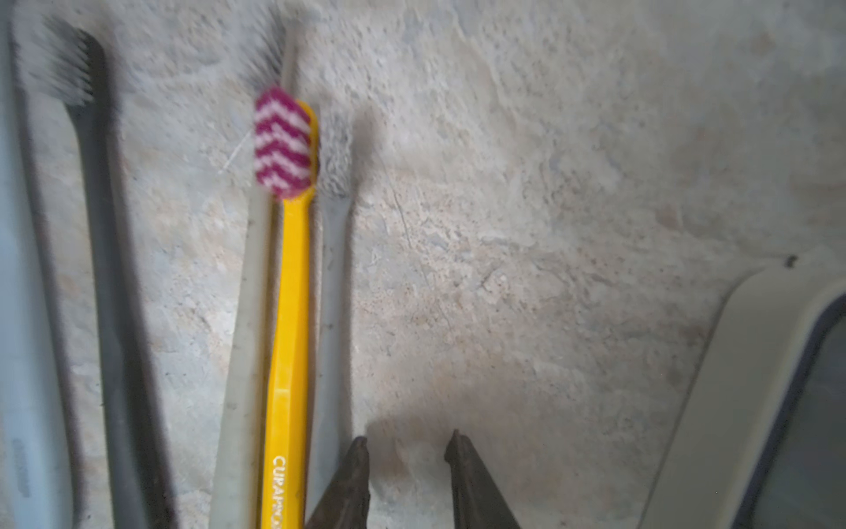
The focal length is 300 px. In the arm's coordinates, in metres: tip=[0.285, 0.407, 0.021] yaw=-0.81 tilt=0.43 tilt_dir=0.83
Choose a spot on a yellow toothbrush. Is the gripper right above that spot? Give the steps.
Yellow toothbrush: at (286, 122)
Going straight down, the gripper lands at: (411, 441)
Gap right in the image ≈ -0.033 m
Gap up in the image ≈ 0.090 m
Image right, in the arm's axes = (cos(yaw), sin(yaw)) = (cos(-0.81), sin(-0.81)) = (0.689, -0.724)
Image up, in the arm's axes = (-sin(yaw), cos(yaw)) = (0.724, 0.689)
Move = gap right * image right + gap up * image up = -0.033 * (0.689, -0.724) + 0.090 * (0.724, 0.689) = (0.042, 0.086) m
Target = tip + move = (0.285, 0.407) + (0.042, 0.086) = (0.327, 0.493) m
Length of the move = sqrt(0.042^2 + 0.086^2) = 0.096 m
Lined up (within 0.02 m)? 0.096 >= 0.02, so no
